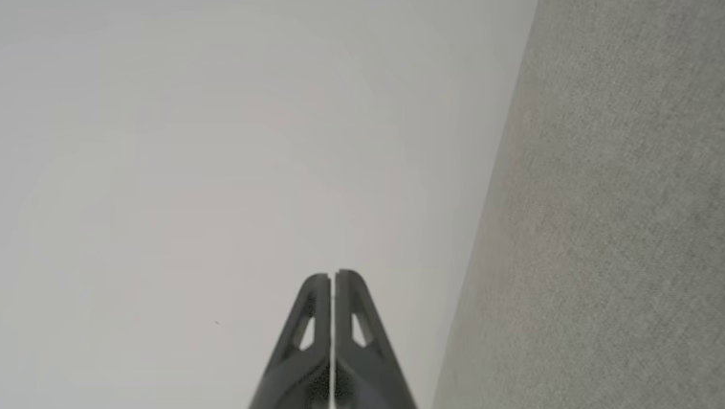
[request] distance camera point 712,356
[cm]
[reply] 17.5 cm.
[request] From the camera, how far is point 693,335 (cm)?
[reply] 18.3 cm.
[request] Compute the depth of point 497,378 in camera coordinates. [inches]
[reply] 15.1 in.
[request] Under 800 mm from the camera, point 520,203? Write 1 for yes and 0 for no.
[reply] 1
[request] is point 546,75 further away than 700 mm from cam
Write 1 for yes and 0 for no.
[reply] 0
